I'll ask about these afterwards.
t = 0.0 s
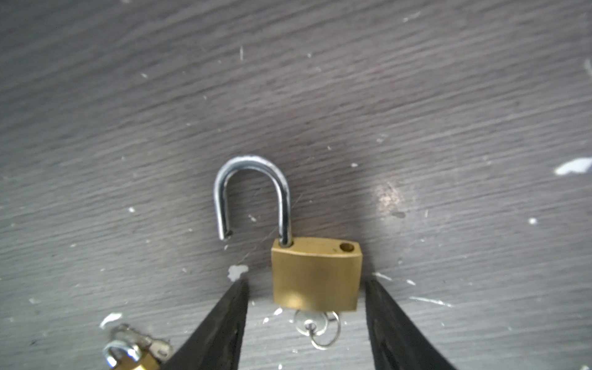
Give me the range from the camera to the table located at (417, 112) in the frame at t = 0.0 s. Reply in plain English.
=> Approximately 7 centimeters.
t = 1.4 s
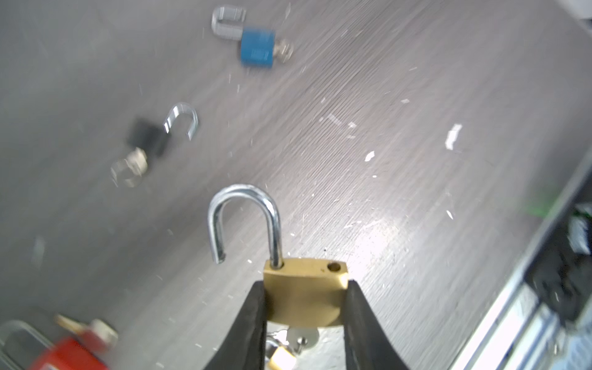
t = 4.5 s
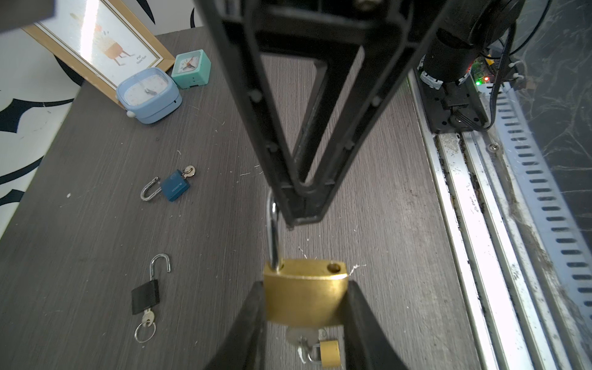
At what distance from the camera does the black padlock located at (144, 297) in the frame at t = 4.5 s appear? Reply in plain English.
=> Roughly 28 centimeters from the viewpoint.
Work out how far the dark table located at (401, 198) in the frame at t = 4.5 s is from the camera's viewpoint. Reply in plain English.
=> Close to 27 centimeters.
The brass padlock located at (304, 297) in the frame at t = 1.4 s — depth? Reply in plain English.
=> Looks like 9 centimeters.
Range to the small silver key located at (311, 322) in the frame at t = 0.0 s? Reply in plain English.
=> Close to 10 centimeters.
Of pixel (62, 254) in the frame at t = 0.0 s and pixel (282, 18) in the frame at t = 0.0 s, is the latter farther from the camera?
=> No.
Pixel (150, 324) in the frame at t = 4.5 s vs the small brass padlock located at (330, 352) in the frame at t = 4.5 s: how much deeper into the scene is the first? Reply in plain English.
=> It's 6 centimeters farther away.
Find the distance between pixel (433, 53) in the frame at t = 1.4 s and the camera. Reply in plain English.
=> 26 centimeters, roughly.
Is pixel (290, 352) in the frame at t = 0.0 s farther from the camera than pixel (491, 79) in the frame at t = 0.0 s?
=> Yes.
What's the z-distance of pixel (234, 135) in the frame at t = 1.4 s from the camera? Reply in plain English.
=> Depth: 23 centimeters.
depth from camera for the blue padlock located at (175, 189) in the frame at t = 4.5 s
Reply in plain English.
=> Looks like 33 centimeters.
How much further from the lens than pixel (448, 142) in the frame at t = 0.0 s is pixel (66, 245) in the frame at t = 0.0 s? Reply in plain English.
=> 3 centimeters, approximately.
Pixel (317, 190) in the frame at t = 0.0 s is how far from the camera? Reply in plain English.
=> About 8 centimeters.
